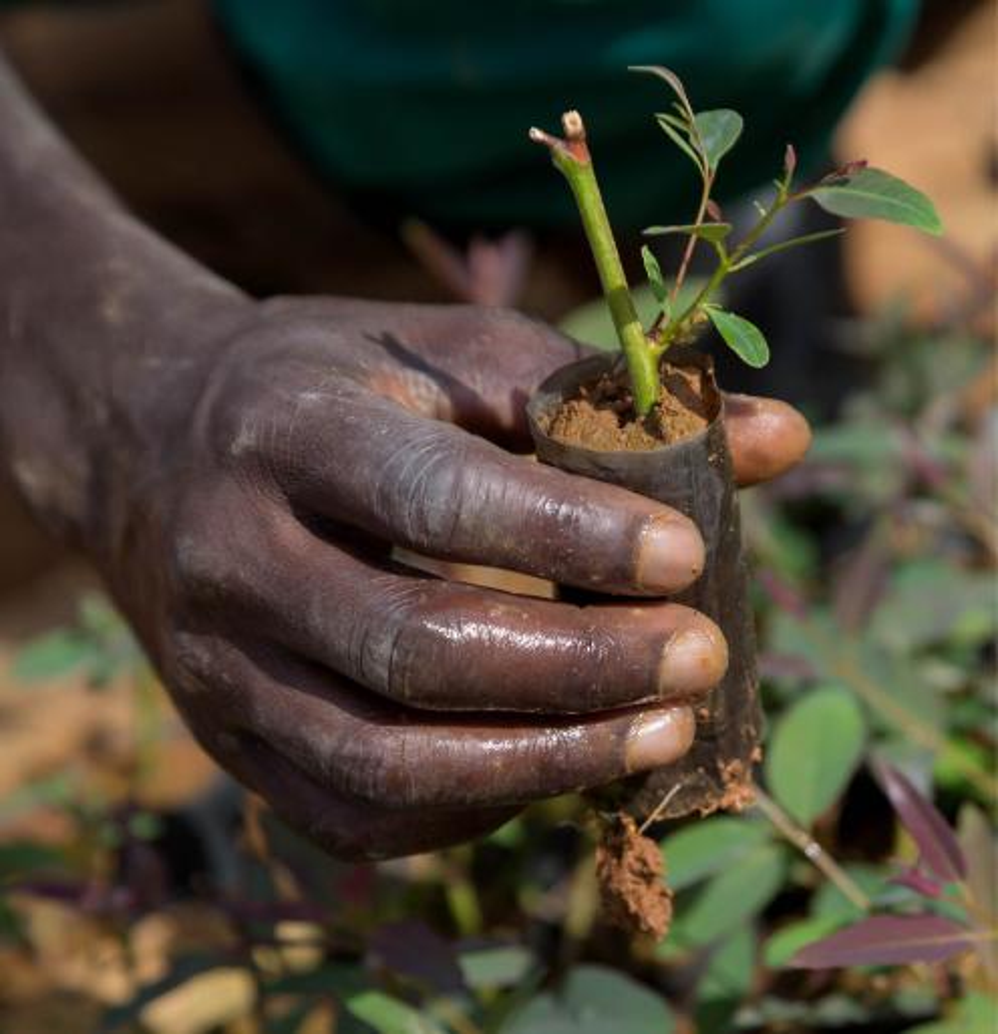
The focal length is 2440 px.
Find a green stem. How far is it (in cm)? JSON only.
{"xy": [604, 258], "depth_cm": 52.0}
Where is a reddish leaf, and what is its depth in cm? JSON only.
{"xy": [888, 942], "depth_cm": 56.6}
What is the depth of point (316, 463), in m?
0.555
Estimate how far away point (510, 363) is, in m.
0.598
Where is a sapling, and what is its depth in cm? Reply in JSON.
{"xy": [685, 449], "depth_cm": 52.6}
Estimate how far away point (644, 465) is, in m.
0.527
